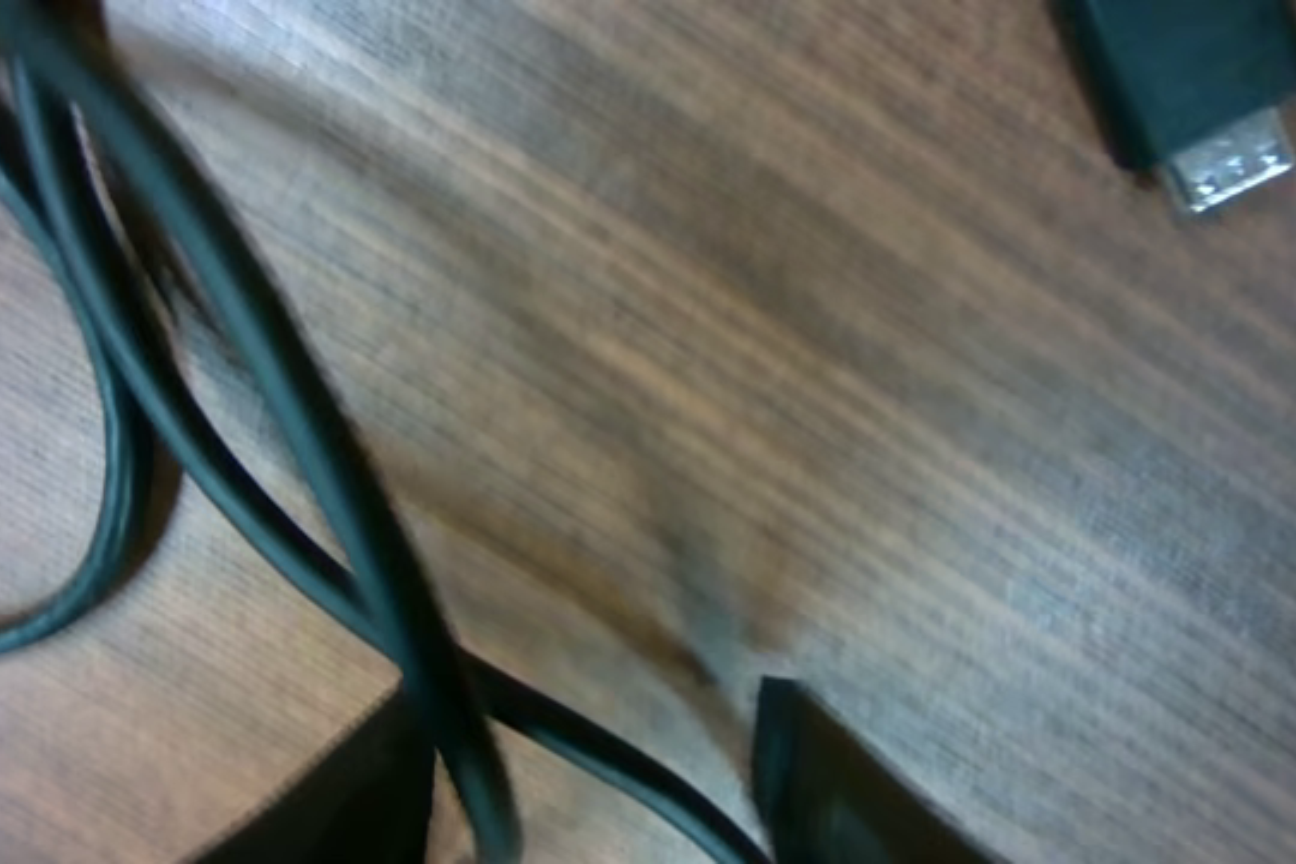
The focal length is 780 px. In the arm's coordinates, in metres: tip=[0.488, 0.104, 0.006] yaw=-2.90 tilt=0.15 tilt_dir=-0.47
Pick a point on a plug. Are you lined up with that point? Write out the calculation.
Plug: pixel (1194, 63)
Going straight down, the gripper lands at: (618, 644)
Offset right in the image: about 0.055 m
Offset up in the image: about 0.073 m
Image right, in the arm's axes = (cos(yaw), sin(yaw)) = (cos(-2.90), sin(-2.90)) = (-0.971, -0.239)
Image up, in the arm's axes = (-sin(yaw), cos(yaw)) = (0.239, -0.971)
Move = offset right * image right + offset up * image up = 0.055 * (-0.971, -0.239) + 0.073 * (0.239, -0.971) = (-0.036, -0.084) m
Target = tip + move = (0.488, 0.104) + (-0.036, -0.084) = (0.452, 0.020) m
Length of the move = sqrt((-0.036)^2 + (-0.084)^2) = 0.091 m
Lined up (within 0.02 m)? 0.091 >= 0.02, so no
